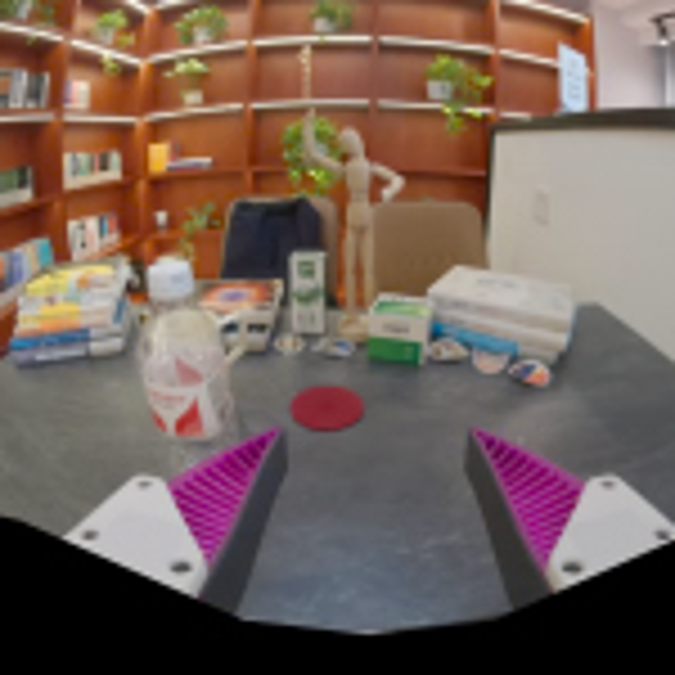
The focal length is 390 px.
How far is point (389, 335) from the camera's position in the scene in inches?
21.63

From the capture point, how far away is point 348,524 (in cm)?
31.5

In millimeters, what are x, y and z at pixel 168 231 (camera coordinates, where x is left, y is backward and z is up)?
(1246, -2613, 726)

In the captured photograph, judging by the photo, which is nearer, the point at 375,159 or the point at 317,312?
the point at 317,312

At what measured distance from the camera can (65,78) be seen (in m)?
1.280

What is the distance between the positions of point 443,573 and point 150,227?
2.873 m

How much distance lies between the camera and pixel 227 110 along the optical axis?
2.180 meters

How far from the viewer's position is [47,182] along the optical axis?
1.498 m

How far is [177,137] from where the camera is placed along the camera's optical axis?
234.3 cm

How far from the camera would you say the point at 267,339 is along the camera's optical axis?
0.608 meters

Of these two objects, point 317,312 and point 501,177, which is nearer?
point 317,312

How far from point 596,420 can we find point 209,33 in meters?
2.775

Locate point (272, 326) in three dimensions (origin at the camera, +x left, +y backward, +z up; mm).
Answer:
(105, -629, 16)

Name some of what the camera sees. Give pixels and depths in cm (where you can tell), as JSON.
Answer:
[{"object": "white box", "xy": [501, 317], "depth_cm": 55.3}, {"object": "clear water bottle", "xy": [186, 371]}, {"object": "grey table", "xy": [362, 519], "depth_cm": 31.8}, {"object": "white cup", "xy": [173, 281], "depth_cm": 23.6}, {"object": "flat red round disc", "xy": [330, 411], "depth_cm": 46.3}, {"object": "blue chair", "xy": [272, 236], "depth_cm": 117.7}]

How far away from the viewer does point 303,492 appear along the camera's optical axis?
0.350 meters

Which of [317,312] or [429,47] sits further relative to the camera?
[429,47]

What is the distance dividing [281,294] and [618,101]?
274.4 cm

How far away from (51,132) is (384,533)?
218.8cm
